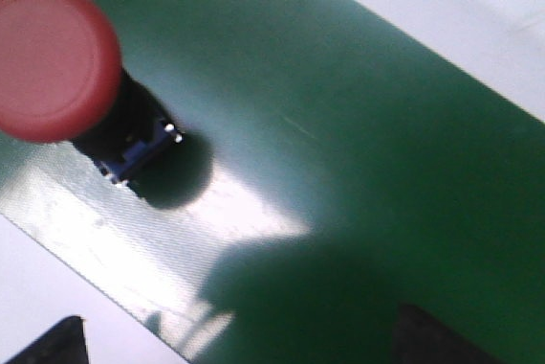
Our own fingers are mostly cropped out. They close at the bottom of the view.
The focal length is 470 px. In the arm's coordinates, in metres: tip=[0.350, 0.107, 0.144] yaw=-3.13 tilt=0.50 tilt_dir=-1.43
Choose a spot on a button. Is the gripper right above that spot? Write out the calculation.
Button: at (43, 69)
Going straight down, the gripper lands at: (254, 325)
Error right in the image ≈ -0.039 m
Error up in the image ≈ 0.062 m
Image right, in the arm's axes = (cos(yaw), sin(yaw)) = (cos(-3.13), sin(-3.13)) = (-1.000, -0.012)
Image up, in the arm's axes = (-sin(yaw), cos(yaw)) = (0.012, -1.000)
Move = error right × image right + error up × image up = -0.039 × (-1.000, -0.012) + 0.062 × (0.012, -1.000) = (0.040, -0.062) m
Goal = tip + move = (0.350, 0.107) + (0.040, -0.062) = (0.390, 0.045) m
Length of the move = √(0.040² + (-0.062)²) = 0.074 m
Lined up (within 0.02 m)? 0.074 ≥ 0.02, so no
